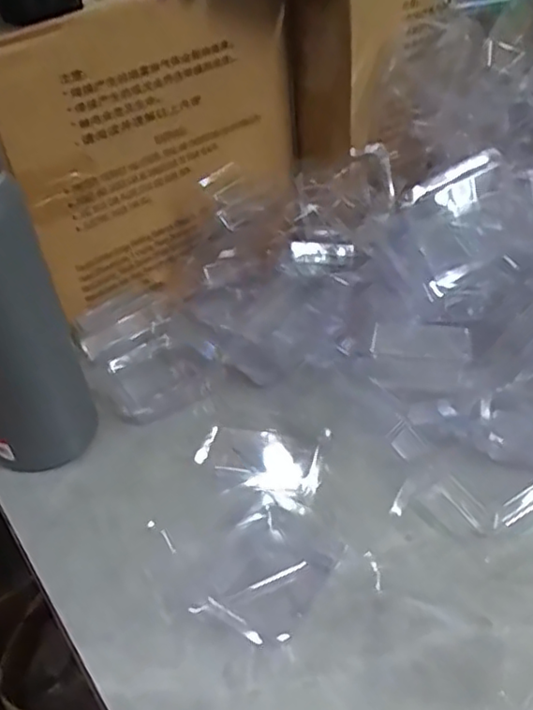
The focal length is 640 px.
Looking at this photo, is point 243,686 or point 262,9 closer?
point 243,686

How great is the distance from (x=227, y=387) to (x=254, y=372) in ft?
0.088

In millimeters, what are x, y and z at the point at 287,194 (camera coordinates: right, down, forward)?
(20, -164, 657)

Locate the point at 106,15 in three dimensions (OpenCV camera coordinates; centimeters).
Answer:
(-12.0, -25.3, 47.9)

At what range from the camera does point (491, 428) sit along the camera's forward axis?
46.1 cm

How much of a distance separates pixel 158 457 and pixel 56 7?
338mm

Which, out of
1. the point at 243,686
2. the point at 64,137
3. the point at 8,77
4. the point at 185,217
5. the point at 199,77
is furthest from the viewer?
the point at 185,217

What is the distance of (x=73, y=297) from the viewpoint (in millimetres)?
571

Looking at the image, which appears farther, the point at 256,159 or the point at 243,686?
the point at 256,159

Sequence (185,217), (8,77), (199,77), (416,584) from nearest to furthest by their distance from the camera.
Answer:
(416,584)
(8,77)
(199,77)
(185,217)

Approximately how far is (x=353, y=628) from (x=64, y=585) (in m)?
0.187

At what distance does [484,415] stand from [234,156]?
1.085 feet

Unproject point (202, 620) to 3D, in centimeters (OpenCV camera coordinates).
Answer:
(-3.9, 16.3, 38.8)

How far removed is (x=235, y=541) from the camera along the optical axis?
412 mm

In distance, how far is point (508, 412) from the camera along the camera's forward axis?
1.517 ft

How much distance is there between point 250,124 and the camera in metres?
0.597

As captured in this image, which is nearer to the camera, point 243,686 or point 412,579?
point 243,686

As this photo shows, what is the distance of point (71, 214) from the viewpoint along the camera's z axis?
0.529m

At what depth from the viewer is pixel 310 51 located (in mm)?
584

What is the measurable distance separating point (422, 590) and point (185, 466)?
19.0cm

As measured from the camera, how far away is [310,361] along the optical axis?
52.4cm

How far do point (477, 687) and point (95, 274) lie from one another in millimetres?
430

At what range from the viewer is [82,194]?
529 millimetres
